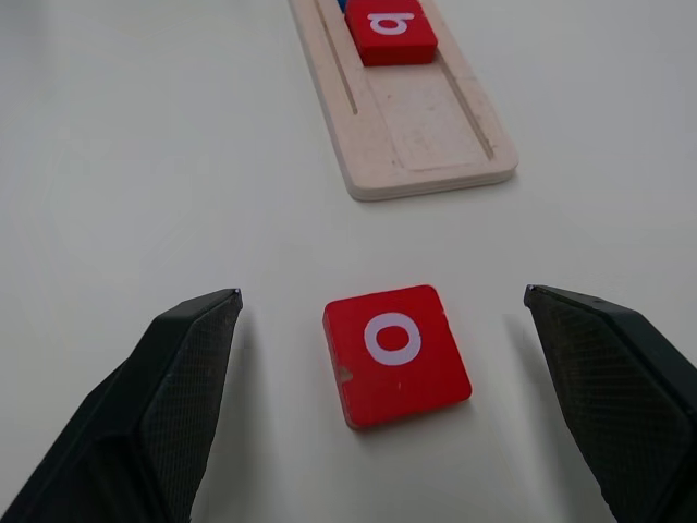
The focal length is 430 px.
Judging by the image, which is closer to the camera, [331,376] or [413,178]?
[331,376]

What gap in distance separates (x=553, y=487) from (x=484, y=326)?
0.136 feet

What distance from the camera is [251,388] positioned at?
4.14 inches

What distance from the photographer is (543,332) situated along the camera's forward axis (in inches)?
3.81

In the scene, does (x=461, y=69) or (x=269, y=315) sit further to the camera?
(x=461, y=69)

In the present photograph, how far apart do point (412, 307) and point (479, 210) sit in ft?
0.16

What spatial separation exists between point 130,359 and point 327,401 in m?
0.05

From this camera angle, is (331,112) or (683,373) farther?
(331,112)

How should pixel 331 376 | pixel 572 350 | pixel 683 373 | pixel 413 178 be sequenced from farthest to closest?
pixel 413 178 → pixel 331 376 → pixel 572 350 → pixel 683 373

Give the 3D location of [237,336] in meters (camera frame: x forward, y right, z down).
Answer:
(0.111, -0.027, 0.019)

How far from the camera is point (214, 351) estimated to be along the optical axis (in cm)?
8.4

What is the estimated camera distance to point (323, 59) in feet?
0.53

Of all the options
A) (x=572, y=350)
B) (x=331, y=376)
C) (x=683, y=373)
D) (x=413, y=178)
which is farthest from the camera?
(x=413, y=178)

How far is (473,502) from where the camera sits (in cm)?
9.8

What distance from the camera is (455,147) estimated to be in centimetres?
14.9

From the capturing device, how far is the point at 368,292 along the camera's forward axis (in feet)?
0.39

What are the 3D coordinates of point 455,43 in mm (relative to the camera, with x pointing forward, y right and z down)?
(174, 46, -89)

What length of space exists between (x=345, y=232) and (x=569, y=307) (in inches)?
2.55

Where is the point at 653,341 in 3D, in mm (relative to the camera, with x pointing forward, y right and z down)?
(68, 50, 13)

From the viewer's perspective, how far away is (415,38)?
16.5 cm

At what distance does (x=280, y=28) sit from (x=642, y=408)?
0.561 feet

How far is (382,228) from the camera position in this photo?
13.2 centimetres
